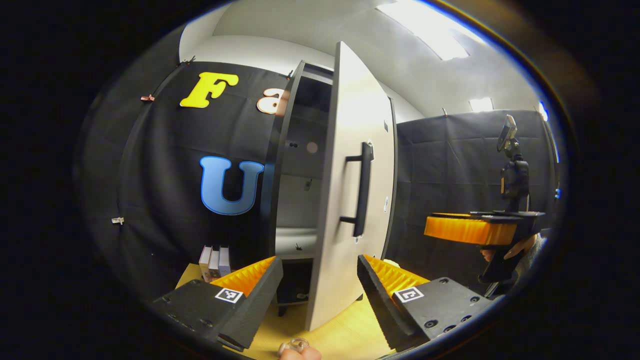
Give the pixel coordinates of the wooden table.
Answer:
(345, 335)

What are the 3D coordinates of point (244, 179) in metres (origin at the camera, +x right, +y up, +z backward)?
(-0.367, 0.013, -0.728)

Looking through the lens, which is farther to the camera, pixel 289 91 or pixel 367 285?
pixel 289 91

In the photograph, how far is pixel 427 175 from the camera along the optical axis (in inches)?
43.90

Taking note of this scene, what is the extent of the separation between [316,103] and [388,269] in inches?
28.22

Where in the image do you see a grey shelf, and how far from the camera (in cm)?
(295, 240), 49.4 cm

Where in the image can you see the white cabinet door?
(350, 200)

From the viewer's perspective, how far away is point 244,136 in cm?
73.6

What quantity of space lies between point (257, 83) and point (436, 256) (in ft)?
6.163

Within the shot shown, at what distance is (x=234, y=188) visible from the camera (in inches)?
27.67

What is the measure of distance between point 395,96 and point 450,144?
42.84 inches

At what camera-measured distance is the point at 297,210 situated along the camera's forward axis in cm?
67.8

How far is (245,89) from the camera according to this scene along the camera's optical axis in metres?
0.728

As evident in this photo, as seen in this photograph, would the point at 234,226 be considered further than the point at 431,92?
No

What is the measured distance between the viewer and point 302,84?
457 millimetres

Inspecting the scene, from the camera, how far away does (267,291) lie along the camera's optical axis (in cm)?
9.3

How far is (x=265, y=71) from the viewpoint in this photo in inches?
31.17

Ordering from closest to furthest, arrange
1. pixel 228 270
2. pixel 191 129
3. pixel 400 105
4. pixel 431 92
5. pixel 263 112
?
pixel 228 270 < pixel 191 129 < pixel 263 112 < pixel 431 92 < pixel 400 105

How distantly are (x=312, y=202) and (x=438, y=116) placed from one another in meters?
1.353

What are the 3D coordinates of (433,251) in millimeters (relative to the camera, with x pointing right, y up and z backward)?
(905, -621, -915)
